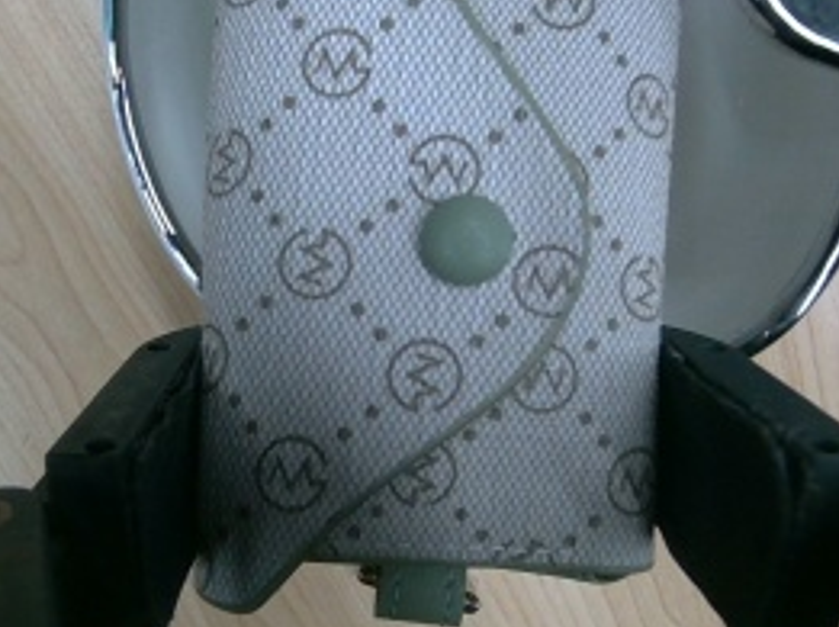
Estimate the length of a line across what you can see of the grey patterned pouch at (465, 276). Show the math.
Actual size ≈ 5.4 cm
Edge pixels: (204, 273), (657, 279)
Size in the image = sqrt((657 - 204)^2 + (279 - 273)^2) = 453 px
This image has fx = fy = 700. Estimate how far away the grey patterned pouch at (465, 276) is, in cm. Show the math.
Distance = focal length * actual size / size in the image = 700 * 5.4 / 453 = 8.3 cm
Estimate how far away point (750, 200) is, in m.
0.125
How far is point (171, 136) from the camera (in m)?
0.120
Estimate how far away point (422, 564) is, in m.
0.083
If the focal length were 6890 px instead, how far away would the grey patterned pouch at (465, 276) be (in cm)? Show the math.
Distance = focal length * actual size / size in the image = 6890 * 5.4 / 453 = 82.1 cm
